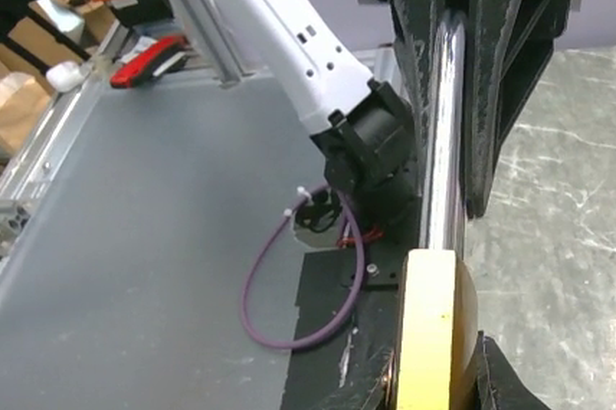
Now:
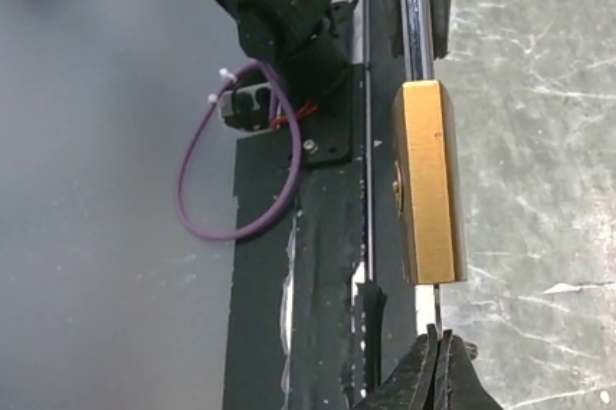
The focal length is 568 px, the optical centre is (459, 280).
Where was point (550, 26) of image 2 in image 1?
[602, 185]
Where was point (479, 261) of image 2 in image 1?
hidden
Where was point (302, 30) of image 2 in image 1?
[380, 174]
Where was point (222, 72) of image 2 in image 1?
[299, 190]
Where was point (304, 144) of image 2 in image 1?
[367, 267]
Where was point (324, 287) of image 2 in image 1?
hidden
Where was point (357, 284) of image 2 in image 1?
hidden
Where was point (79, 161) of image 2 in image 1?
[158, 254]
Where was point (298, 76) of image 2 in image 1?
[371, 206]
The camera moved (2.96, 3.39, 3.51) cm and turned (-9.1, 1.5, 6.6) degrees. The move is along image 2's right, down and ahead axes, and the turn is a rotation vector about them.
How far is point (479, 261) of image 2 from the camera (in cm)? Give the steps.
In image 1: hidden, so can't triangulate
Depth ≈ 45.5 cm
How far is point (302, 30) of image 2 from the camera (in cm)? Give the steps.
In image 1: (380, 174)
Lens distortion: small
With the camera's turn undone = (380, 174) rotated by (9.1, -1.5, -6.6) degrees = (343, 88)
Shift in y = 88 − 30 = 58 px
Pixels from centre = 88 − 280 = -192 px
Depth = (focal length × move down − pixels from centre × move ahead) ÷ shift = (568 × 3.39 − (-192) × 3.51) ÷ 58 = (1925.52 − (-673.92)) ÷ 58 = 2599.44 ÷ 58 = 44.8 cm
